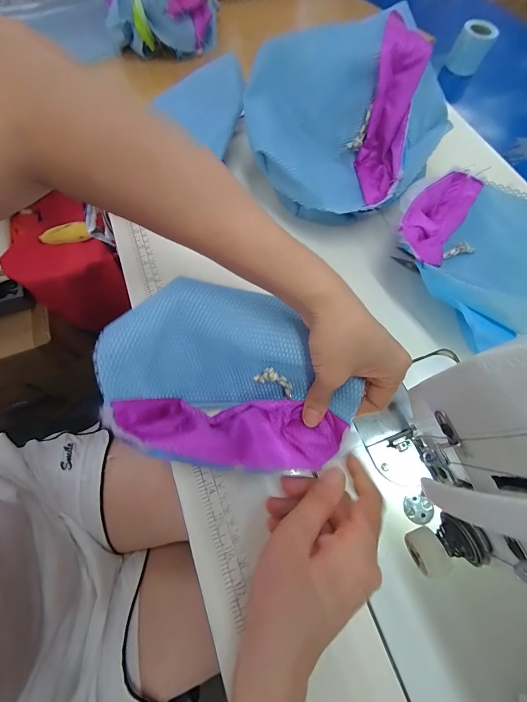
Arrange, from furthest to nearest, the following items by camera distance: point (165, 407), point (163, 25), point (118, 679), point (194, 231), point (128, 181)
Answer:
point (163, 25) > point (118, 679) > point (165, 407) > point (194, 231) > point (128, 181)

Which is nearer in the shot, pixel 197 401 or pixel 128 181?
pixel 128 181

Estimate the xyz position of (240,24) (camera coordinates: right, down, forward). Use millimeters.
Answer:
(-56, -797, 685)

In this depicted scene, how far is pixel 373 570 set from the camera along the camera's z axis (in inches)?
7.63

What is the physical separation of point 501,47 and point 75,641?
3.953ft

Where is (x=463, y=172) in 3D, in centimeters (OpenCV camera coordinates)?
(23.3, -21.0, 34.5)

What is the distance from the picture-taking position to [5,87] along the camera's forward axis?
137 mm

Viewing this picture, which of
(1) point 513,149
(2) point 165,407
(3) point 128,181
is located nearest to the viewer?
(3) point 128,181

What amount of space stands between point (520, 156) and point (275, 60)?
1.534ft

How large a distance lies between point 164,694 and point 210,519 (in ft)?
0.982

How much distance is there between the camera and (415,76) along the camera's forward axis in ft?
0.947

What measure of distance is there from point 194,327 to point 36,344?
0.466m

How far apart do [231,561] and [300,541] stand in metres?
0.089

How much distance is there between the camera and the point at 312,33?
0.927ft

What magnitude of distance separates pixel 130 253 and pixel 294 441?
0.349m

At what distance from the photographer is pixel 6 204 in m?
0.167

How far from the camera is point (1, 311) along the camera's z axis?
0.556 metres

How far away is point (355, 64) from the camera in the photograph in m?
0.294

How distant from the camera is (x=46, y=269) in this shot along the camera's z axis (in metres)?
0.520

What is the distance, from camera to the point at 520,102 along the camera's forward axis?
0.516 m

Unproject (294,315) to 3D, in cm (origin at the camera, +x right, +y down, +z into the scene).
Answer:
(2.7, -3.2, 26.4)

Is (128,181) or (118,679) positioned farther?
(118,679)

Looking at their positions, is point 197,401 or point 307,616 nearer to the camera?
point 307,616
